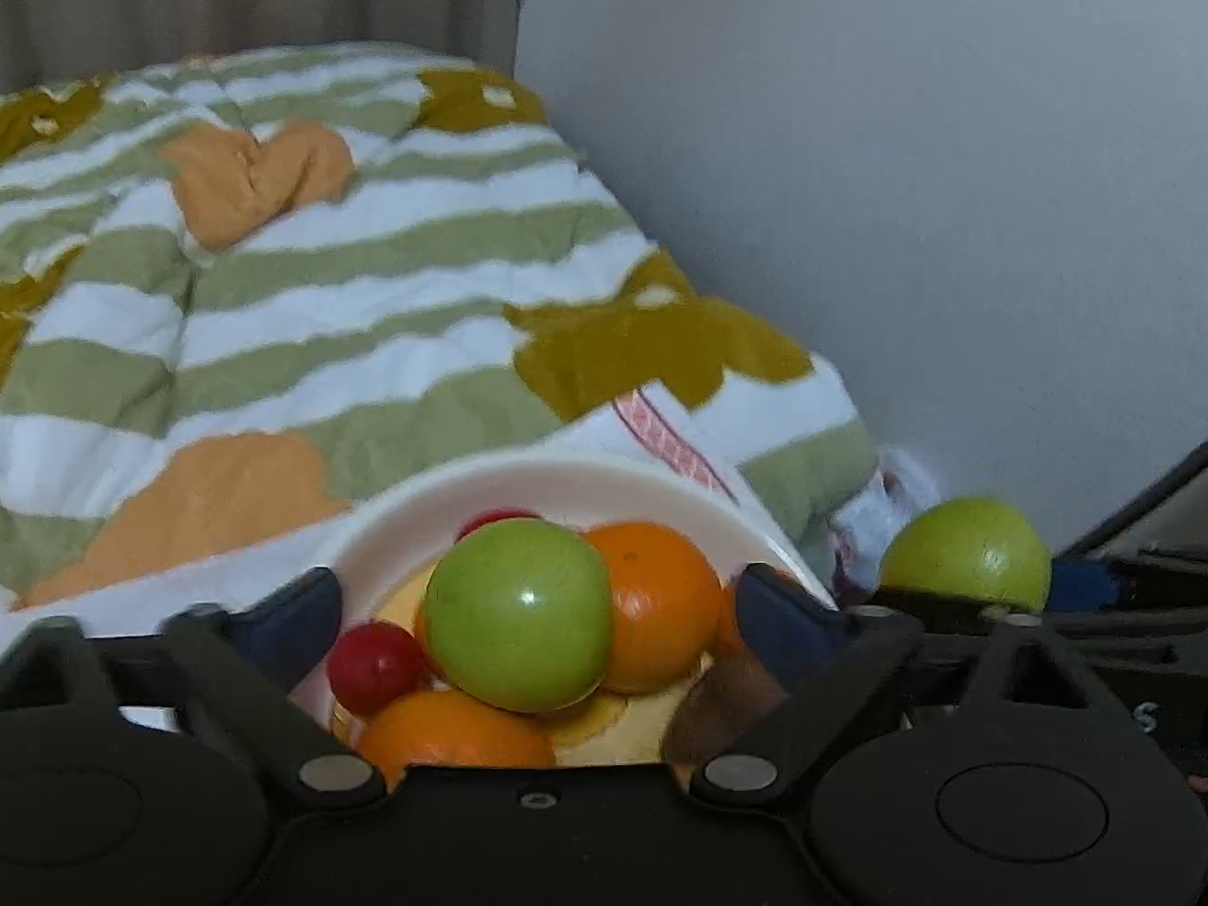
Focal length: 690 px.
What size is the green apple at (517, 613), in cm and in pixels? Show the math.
Physical size: about 5.0 cm
Opposite edges: (517, 519), (517, 710)
Apparent size = 710 - 519 = 191 px
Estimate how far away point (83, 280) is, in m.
0.49
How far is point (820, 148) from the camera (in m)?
0.67
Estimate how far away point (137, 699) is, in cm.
8.6
